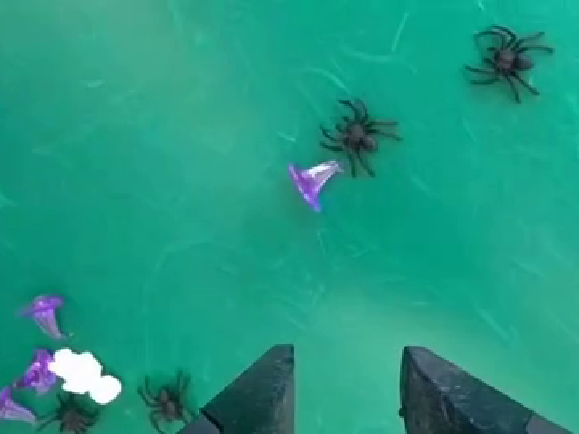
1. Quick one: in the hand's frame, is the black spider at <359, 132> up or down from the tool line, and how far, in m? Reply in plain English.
In the gripper's own frame, the vertical correction needed to align with the black spider at <359, 132> is 0.039 meters up.
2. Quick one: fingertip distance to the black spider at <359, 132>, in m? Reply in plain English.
Measured at the fingertips, my distance to the black spider at <359, 132> is 0.147 meters.
